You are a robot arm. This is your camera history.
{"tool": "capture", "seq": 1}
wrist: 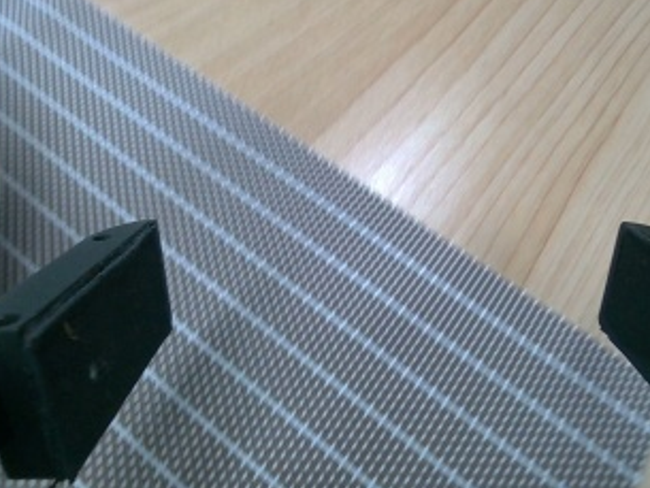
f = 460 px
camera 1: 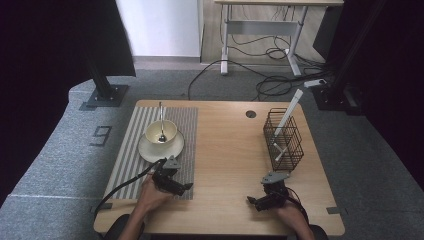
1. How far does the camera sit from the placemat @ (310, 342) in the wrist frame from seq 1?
Its depth is about 0.116 meters.
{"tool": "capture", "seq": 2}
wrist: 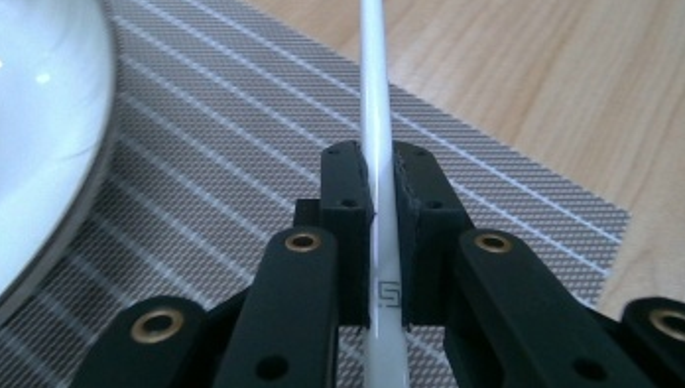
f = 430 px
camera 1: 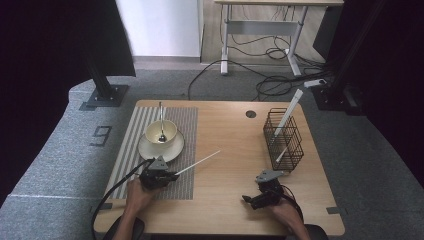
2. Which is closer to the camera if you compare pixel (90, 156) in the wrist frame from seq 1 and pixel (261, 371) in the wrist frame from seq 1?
Pretty sure it's pixel (261, 371) in the wrist frame from seq 1.
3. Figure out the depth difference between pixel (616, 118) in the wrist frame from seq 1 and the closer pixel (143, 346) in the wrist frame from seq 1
It's 0.068 meters deeper.
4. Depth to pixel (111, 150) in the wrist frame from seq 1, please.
Estimated at 0.142 meters.
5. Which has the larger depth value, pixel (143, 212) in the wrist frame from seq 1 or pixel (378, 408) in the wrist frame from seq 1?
My answer is pixel (143, 212) in the wrist frame from seq 1.
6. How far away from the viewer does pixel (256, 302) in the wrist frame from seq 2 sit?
Estimated at 0.062 meters.
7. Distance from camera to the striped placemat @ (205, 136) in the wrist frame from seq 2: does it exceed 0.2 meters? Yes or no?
no
